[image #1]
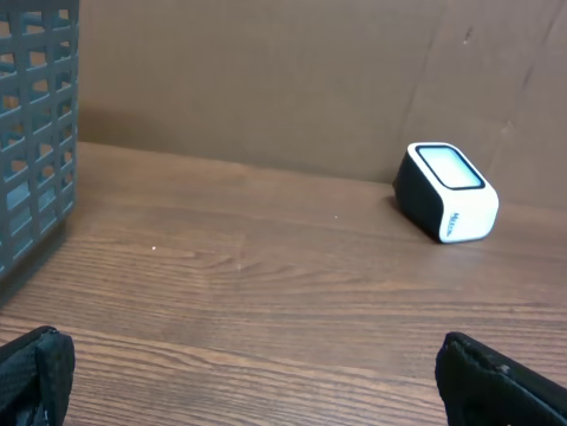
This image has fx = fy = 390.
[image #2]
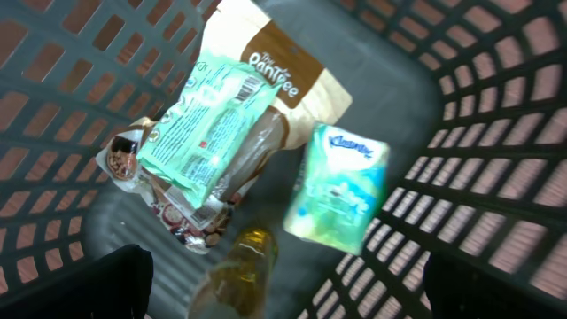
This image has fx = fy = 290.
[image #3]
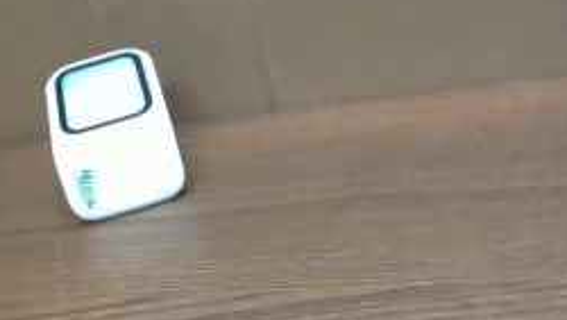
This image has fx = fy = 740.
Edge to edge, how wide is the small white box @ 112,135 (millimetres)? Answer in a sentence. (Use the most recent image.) The span of the small white box @ 112,135 from edge to edge is 89 millimeters.
